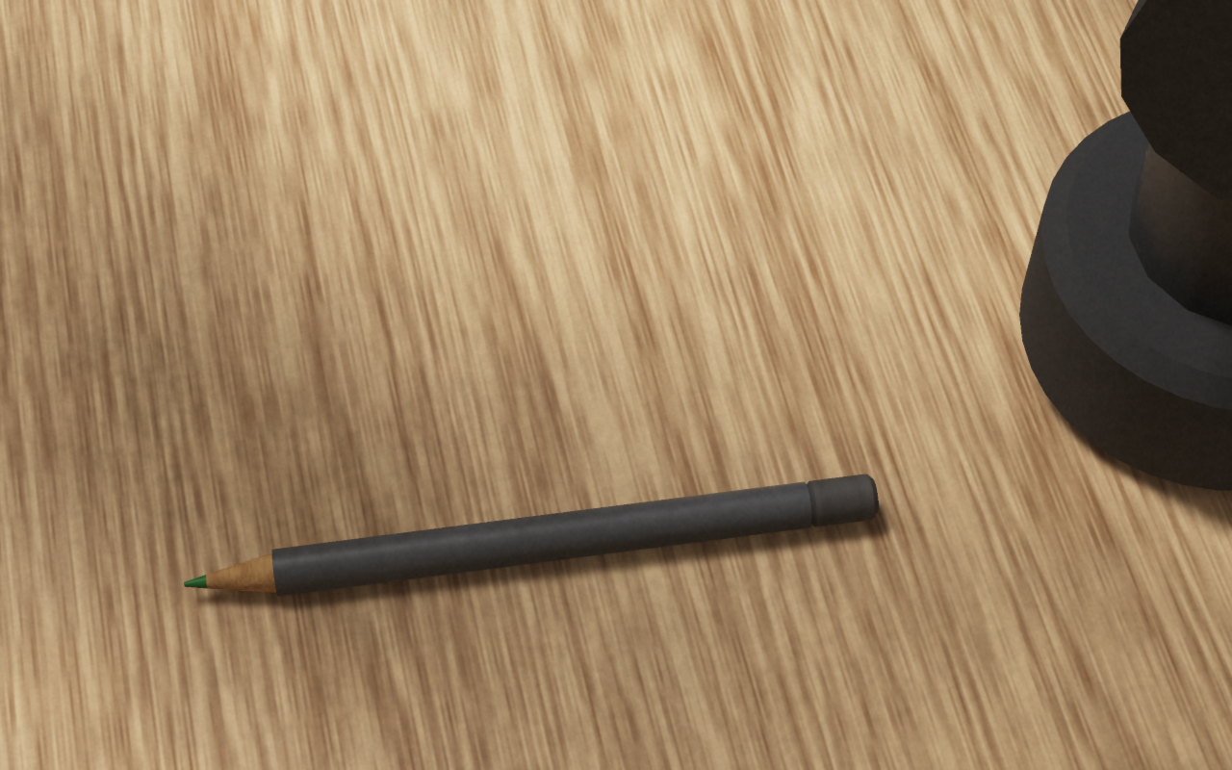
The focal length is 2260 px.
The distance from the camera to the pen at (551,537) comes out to 41.4 cm.
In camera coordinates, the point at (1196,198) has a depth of 39.0 cm.
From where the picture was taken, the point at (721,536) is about 41.9 cm away.
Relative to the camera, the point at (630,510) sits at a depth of 41.7 cm.
